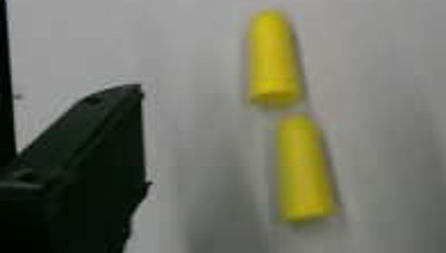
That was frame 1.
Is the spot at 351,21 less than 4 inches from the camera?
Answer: No
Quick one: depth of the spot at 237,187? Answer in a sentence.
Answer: As far as I can tell, the spot at 237,187 is 5.0 inches from the camera.
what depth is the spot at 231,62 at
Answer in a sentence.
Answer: The depth of the spot at 231,62 is 5.2 inches.
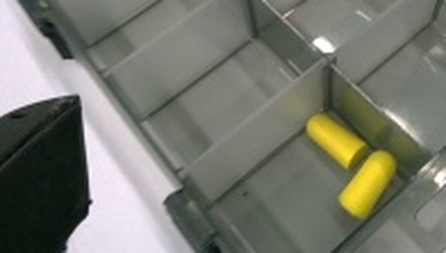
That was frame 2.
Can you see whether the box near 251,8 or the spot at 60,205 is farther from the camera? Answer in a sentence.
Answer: Of the two, the box near 251,8 and the spot at 60,205, the farther is the box near 251,8.
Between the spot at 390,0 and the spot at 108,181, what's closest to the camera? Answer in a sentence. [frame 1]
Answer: Checking the spot at 390,0 against the spot at 108,181, the one with less depth is the spot at 108,181.
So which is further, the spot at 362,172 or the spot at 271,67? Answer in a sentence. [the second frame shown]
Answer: Checking the spot at 362,172 against the spot at 271,67, the farther from the camera turns out to be the spot at 271,67.
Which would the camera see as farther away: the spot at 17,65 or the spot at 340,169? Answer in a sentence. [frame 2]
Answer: Comparing the spot at 17,65 with the spot at 340,169, the object at greater depth is the spot at 17,65.
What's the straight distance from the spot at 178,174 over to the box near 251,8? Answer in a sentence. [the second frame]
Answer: The real-world distance between the spot at 178,174 and the box near 251,8 is approximately 3.0 inches.
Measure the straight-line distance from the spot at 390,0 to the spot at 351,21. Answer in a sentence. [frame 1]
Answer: Going straight from the spot at 390,0 to the spot at 351,21 covers 0.5 inches.
